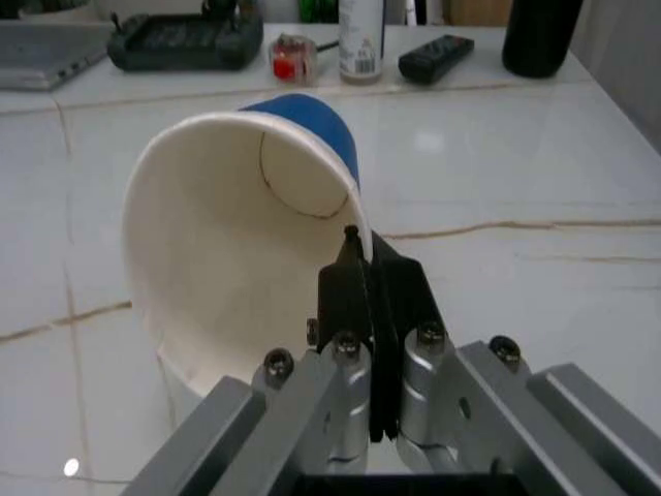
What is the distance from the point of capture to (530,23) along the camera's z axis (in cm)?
37.7

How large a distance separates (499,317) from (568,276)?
0.06 m

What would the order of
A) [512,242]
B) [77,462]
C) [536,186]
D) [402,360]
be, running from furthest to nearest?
[536,186] → [512,242] → [77,462] → [402,360]

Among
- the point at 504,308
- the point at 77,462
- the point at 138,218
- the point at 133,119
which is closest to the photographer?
the point at 138,218

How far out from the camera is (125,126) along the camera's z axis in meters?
0.38

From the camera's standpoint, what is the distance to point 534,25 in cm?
37.5

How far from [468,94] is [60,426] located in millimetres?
422

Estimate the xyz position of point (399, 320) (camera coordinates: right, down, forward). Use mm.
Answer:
(22, 16, 100)

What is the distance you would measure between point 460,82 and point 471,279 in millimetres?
260

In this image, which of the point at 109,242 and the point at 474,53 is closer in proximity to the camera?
the point at 109,242

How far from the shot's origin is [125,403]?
0.18 metres

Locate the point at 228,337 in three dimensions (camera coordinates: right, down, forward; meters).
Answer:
(-0.050, 0.034, 0.173)

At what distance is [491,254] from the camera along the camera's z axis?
0.23 m

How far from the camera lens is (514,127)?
33.4 cm

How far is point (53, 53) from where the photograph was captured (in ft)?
1.64

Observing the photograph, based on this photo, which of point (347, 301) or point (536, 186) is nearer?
point (347, 301)

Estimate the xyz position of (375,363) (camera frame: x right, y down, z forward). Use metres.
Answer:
(0.014, 0.024, 0.094)

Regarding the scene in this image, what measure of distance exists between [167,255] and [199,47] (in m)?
0.38

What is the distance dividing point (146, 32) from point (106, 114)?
142 millimetres

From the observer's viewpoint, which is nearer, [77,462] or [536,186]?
[77,462]

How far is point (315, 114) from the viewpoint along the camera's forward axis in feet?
0.53

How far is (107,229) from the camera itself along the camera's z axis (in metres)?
0.27

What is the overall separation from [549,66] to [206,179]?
0.42m
